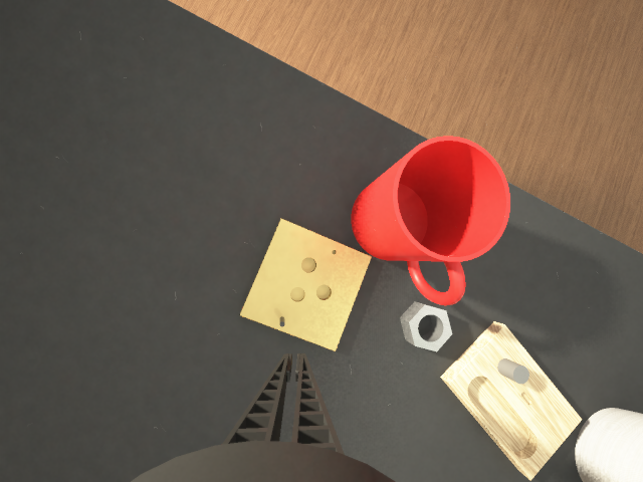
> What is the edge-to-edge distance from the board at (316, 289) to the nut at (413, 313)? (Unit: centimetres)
5.1cm
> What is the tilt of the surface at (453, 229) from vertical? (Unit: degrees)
0°
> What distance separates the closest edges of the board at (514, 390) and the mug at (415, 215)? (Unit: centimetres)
8.7cm
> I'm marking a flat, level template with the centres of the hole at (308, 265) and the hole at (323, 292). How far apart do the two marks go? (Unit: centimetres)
2.9cm
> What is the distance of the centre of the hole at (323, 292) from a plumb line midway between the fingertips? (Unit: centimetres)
4.0cm
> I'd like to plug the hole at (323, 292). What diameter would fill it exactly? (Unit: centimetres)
1.4cm
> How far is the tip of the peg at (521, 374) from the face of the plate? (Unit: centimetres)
1.9cm
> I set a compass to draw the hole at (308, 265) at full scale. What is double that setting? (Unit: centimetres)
1.4cm
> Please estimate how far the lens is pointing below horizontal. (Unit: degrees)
81°
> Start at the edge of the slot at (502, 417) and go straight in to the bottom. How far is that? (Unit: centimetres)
1.0cm
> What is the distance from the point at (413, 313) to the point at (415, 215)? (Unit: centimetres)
9.6cm
